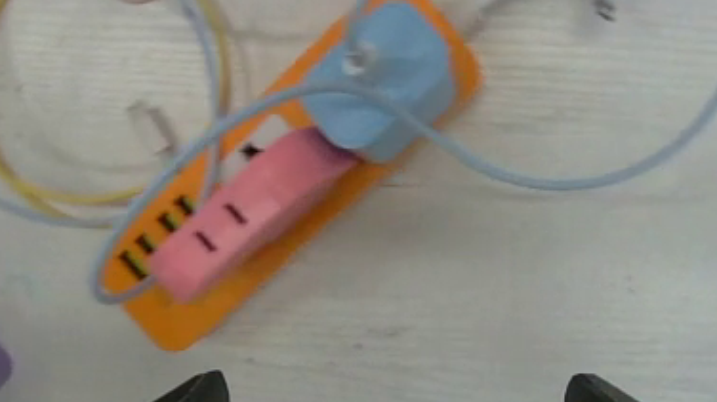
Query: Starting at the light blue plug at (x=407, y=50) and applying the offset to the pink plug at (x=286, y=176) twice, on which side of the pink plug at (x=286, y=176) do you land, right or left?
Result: left
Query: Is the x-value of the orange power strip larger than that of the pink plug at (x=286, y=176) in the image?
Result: no
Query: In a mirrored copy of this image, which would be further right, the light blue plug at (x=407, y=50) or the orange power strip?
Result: the orange power strip
